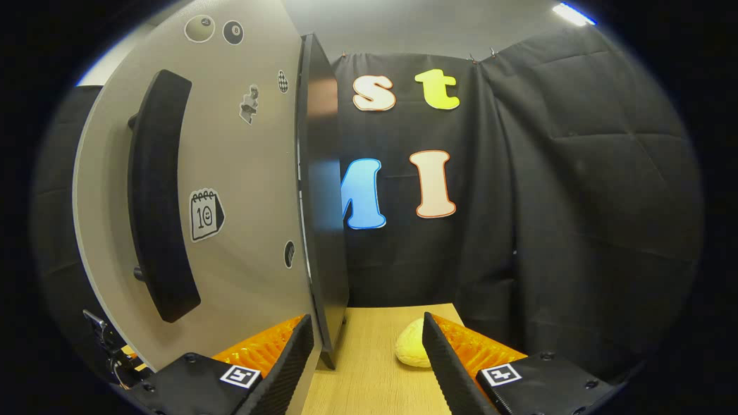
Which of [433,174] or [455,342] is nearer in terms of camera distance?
[455,342]

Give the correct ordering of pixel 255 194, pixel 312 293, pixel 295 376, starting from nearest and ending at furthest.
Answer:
pixel 295 376, pixel 255 194, pixel 312 293

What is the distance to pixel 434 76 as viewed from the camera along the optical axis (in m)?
0.823

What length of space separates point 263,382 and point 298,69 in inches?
18.37

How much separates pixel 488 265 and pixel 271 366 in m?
0.854

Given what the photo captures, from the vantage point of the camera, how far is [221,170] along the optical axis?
0.559ft

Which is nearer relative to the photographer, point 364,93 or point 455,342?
point 455,342

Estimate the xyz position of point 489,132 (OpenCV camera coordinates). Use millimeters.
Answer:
(470, -345, 753)

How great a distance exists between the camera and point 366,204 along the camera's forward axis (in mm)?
799

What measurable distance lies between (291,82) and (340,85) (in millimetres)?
626

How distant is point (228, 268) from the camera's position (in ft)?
0.560

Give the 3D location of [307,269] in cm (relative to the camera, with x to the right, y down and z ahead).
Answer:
(-10.5, 11.9, 36.2)

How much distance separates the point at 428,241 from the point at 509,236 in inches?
12.27

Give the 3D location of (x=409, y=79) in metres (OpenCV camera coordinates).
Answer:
(0.176, -0.638, 0.826)

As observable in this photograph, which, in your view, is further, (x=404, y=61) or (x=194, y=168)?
(x=404, y=61)

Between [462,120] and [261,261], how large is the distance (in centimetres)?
89.2

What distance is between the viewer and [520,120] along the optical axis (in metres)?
0.660

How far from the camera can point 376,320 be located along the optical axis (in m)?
0.644

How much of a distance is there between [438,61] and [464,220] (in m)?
0.853

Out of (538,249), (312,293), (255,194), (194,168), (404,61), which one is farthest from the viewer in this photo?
(404,61)

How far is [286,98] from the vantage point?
29.8cm

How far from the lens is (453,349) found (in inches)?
3.27

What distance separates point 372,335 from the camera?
1.825 ft
